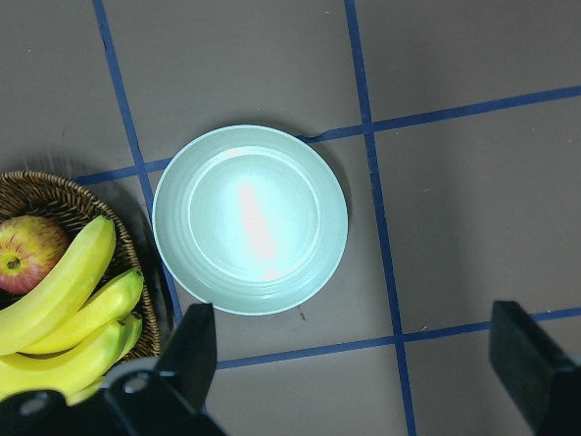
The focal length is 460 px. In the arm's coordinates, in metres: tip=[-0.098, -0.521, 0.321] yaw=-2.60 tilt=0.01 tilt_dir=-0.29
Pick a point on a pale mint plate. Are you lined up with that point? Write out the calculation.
Pale mint plate: pixel (251, 224)
Where the gripper would land: (339, 175)
Gap right in the image ≈ -0.092 m
Gap up in the image ≈ -0.050 m
Image right, in the arm's axes = (cos(yaw), sin(yaw)) = (cos(-2.60), sin(-2.60)) = (-0.857, -0.516)
Image up, in the arm's axes = (-sin(yaw), cos(yaw)) = (0.516, -0.857)
Move = gap right · image right + gap up · image up = -0.092 · (-0.857, -0.516) + (-0.050) · (0.516, -0.857) = (0.053, 0.090) m
New position = tip + move = (-0.098, -0.521) + (0.053, 0.090) = (-0.045, -0.431) m
Distance to move = √(0.053² + 0.090²) = 0.104 m
Lined up (within 0.02 m)? 0.104 ≥ 0.02, so no
